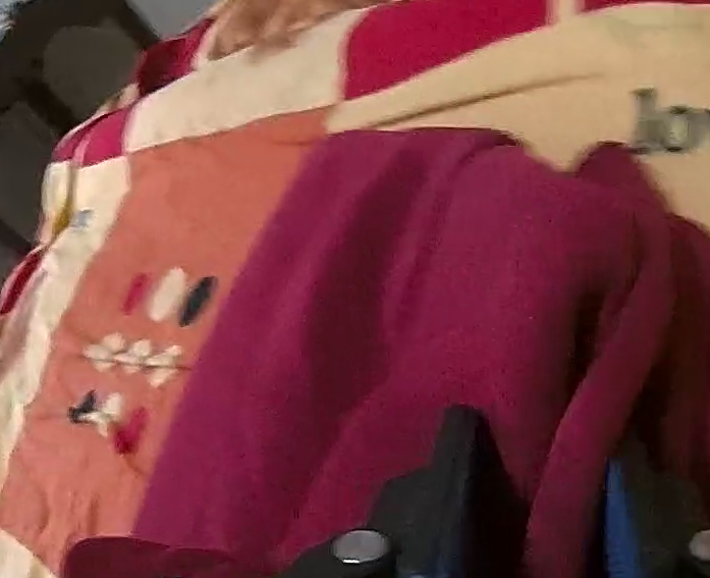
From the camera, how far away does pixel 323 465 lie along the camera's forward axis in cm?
16.1

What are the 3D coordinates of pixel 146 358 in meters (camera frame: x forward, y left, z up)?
(0.364, 0.128, -0.041)

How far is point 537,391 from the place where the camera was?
0.110 metres

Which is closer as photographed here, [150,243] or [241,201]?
[241,201]

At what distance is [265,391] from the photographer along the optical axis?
18.3 centimetres

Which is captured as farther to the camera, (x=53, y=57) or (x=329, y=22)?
(x=53, y=57)

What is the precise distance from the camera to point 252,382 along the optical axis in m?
0.192

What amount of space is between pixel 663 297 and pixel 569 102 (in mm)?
118

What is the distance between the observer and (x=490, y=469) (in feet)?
0.338

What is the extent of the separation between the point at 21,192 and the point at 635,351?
102.84 inches

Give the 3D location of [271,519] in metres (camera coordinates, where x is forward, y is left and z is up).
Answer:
(0.161, 0.025, -0.061)

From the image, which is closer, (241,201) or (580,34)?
(580,34)

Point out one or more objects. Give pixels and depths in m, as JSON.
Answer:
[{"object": "garment", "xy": [423, 319], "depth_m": 0.165}]

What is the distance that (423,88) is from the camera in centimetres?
27.3

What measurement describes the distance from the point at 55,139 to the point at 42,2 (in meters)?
0.942

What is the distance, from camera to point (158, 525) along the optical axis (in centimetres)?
19.2

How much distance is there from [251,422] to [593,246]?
110 millimetres

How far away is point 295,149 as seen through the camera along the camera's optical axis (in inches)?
13.55
